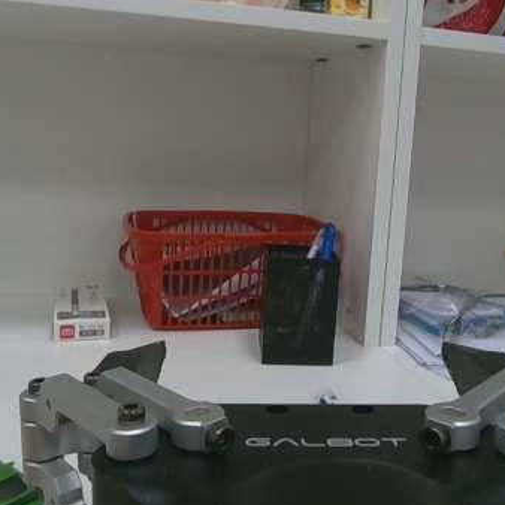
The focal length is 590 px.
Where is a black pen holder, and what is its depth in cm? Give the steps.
Location: (299, 323)
Opposite edges: (265, 304), (337, 309)
Size in the image = sqrt((337 - 265)**2 + (309 - 304)**2) = 72 px
True size ~ 7.0 cm
Distance from the camera = focal length * true size / size in the image = 590 * 7.0 / 72 = 57.4 cm
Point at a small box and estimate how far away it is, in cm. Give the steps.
Location: (82, 318)
Opposite edges: (54, 313), (108, 313)
Size in the image = 108 - 54 = 54 px
True size ~ 5.7 cm
Distance from the camera = focal length * true size / size in the image = 590 * 5.7 / 54 = 62.3 cm
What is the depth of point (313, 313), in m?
0.57
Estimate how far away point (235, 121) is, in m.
0.80
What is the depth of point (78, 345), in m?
0.60
